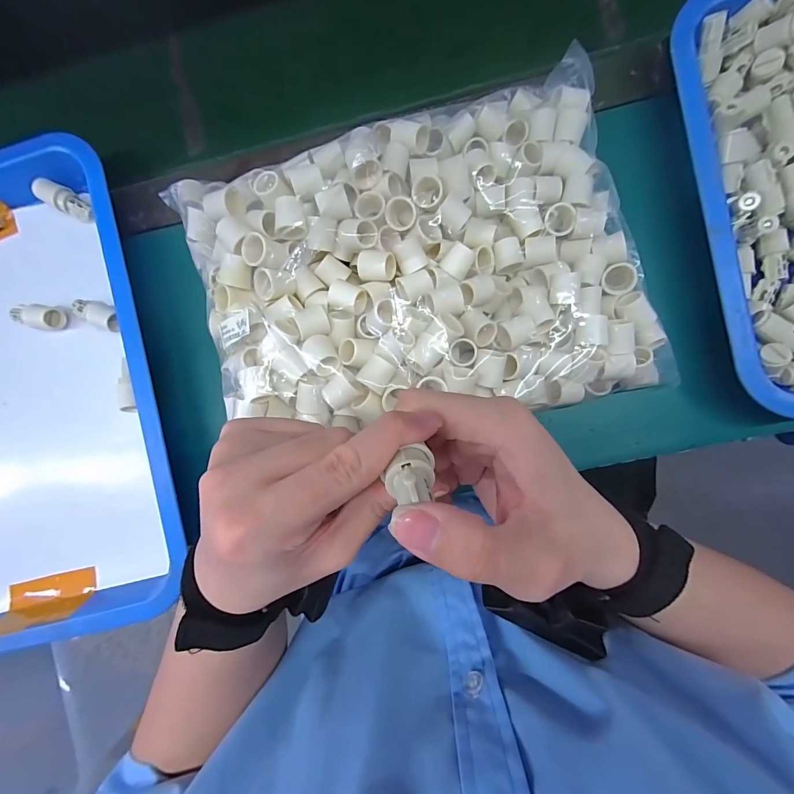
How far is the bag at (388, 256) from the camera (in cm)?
29.0
